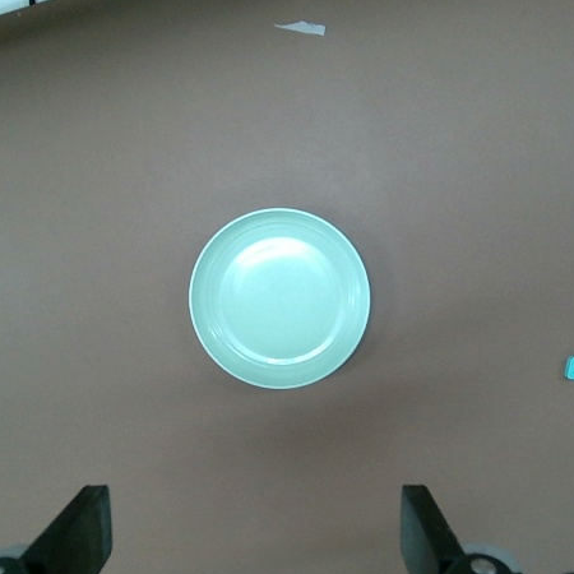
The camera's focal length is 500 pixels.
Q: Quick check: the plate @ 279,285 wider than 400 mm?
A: no
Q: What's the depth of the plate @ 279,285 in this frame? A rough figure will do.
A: about 56 cm
